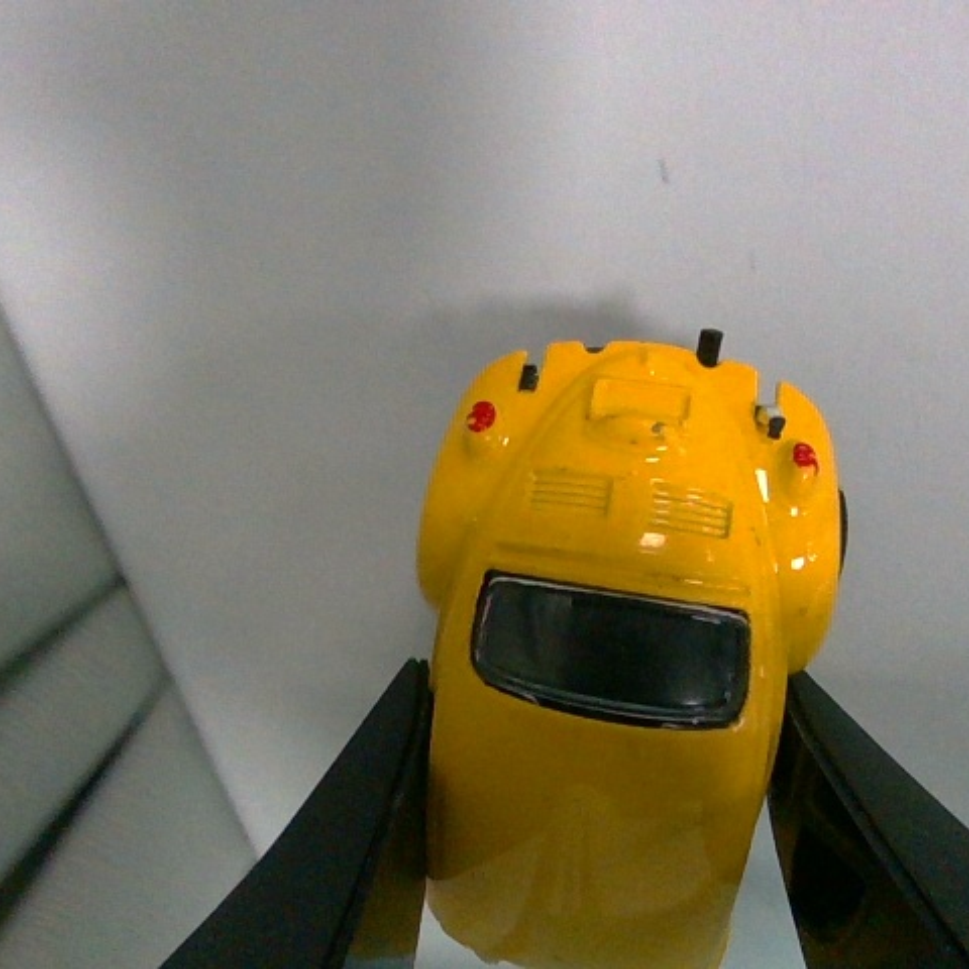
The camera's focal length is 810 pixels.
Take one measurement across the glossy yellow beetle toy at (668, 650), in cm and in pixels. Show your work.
Physical size ≈ 3.9 cm
Opposite edges: (437, 650), (816, 650)
Size in pixels = 816 - 437 = 379 px
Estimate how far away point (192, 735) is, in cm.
17.9
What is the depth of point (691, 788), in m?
0.07
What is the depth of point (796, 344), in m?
0.11
